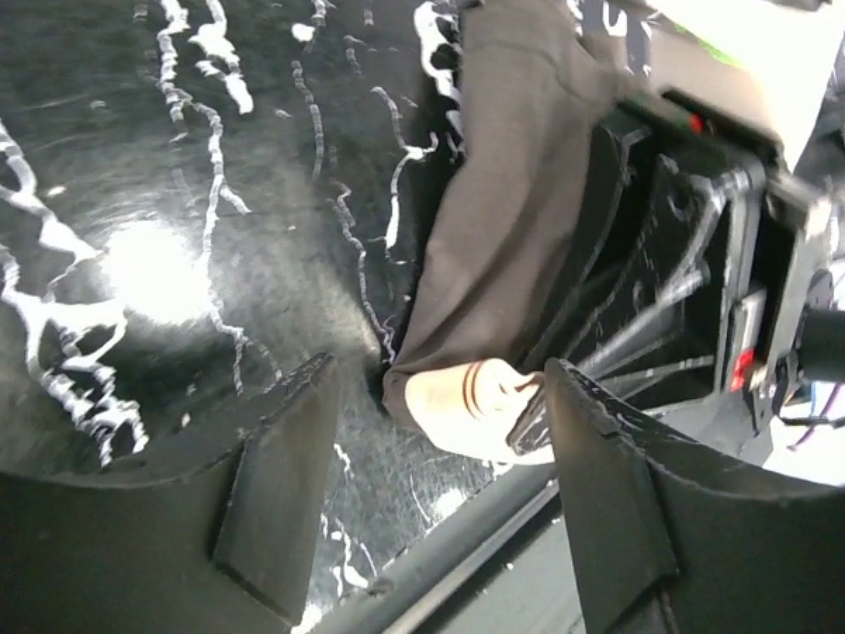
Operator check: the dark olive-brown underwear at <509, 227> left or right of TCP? Right.
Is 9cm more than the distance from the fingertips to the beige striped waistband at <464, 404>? Yes.
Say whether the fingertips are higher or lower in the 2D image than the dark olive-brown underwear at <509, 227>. Lower.
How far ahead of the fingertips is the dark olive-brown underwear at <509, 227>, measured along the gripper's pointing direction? 8.4cm.
